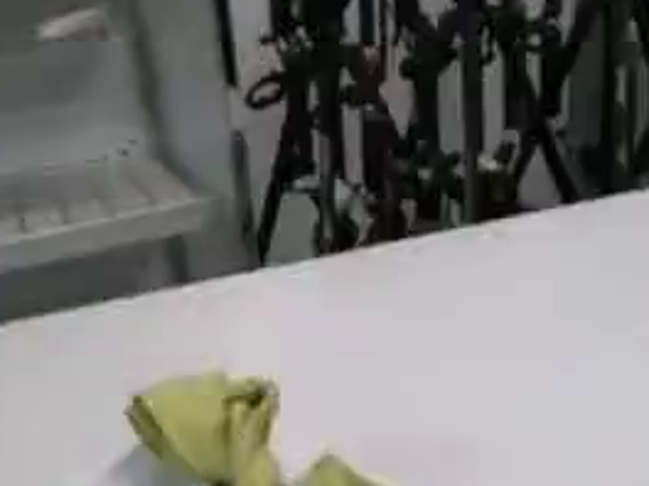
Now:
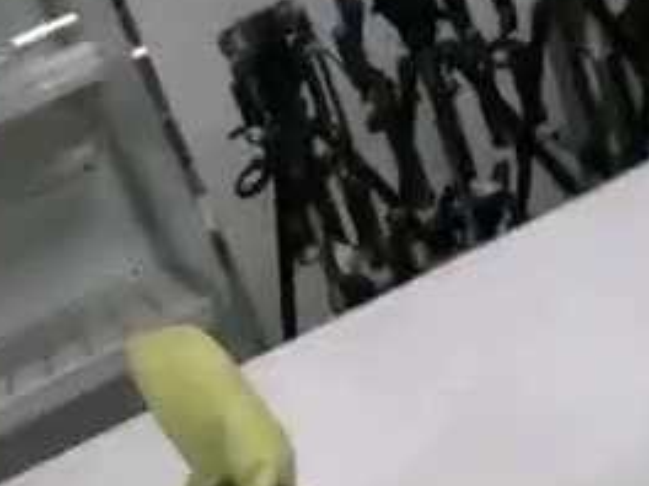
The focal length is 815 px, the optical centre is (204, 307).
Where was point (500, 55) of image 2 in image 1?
[534, 38]
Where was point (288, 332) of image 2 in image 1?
[263, 254]
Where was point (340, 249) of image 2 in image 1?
[339, 186]
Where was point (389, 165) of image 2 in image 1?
[407, 115]
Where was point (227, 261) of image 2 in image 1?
[241, 167]
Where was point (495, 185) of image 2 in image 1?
[495, 163]
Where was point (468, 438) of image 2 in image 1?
[523, 390]
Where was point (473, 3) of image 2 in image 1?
out of view
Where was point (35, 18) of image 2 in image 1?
out of view
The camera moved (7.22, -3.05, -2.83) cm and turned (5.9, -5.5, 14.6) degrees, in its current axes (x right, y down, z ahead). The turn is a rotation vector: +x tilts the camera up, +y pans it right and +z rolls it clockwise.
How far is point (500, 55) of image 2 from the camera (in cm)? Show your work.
Same point in image 1: (534, 38)
Lens distortion: small
Corrected for the turn = (534, 38) rotated by (-5.9, 5.5, -14.6) degrees = (545, 35)
Shift in x = 545 - 500 = 45 px
Pixels from centre = 545 - 204 = 341 px
Depth = (focal length × move right - pixels from centre × move ahead) / shift = (815 × 7.22 - 341 × (-2.83)) / 45 = (5884.3 - (-965.03)) / 45 = 6849.33 / 45 = 152.2 cm
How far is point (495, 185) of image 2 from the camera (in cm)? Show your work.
Same point in image 1: (495, 163)
Lens distortion: small
Corrected for the turn = (495, 163) rotated by (-5.9, 5.5, -14.6) degrees = (543, 164)
Shift in x = 543 - 495 = 48 px
Pixels from centre = 543 - 204 = 339 px
Depth = (focal length × move right - pixels from centre × move ahead) / shift = (815 × 7.22 - 339 × (-2.83)) / 48 = (5884.3 - (-959.37)) / 48 = 6843.67 / 48 = 142.6 cm
